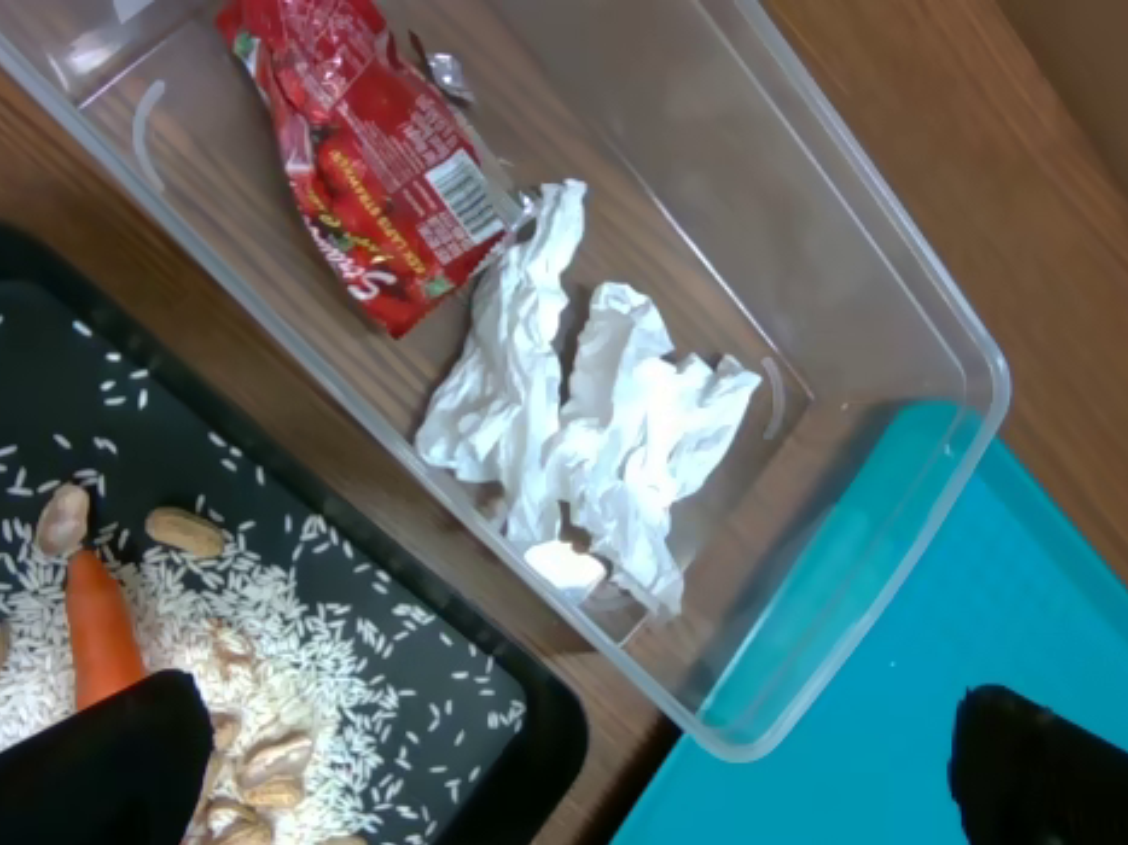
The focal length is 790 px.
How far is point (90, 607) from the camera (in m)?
0.246
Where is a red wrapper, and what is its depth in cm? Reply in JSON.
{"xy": [390, 184], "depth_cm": 28.1}
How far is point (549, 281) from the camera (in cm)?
31.5
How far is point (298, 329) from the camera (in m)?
0.290
